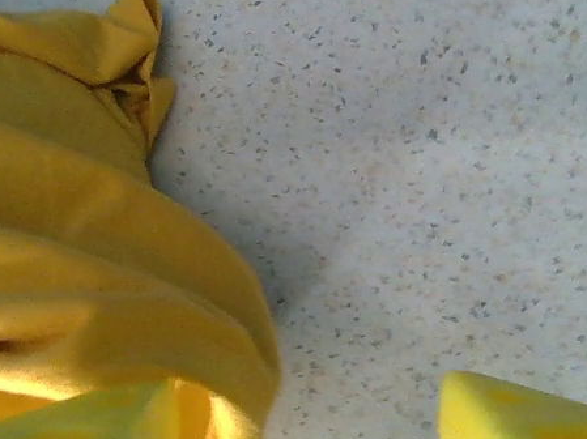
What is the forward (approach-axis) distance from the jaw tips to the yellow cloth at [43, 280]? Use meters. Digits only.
0.031
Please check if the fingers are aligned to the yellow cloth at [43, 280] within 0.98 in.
no
